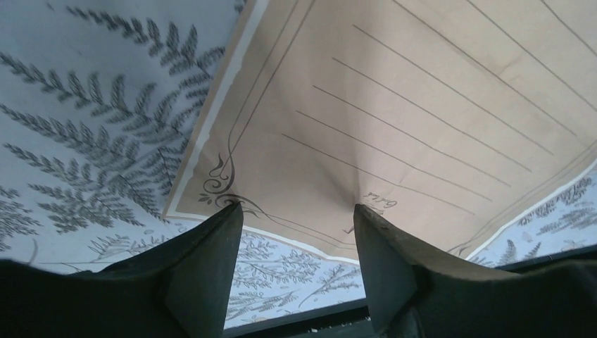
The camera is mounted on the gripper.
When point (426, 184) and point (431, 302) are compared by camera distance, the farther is point (426, 184).
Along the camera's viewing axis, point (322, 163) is 14cm out.
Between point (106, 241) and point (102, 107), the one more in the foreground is point (102, 107).
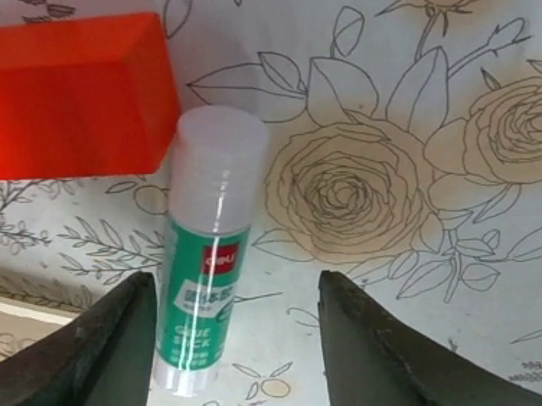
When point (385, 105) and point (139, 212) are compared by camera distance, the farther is point (139, 212).
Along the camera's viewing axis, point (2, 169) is 12cm out.
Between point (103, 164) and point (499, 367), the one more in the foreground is point (103, 164).
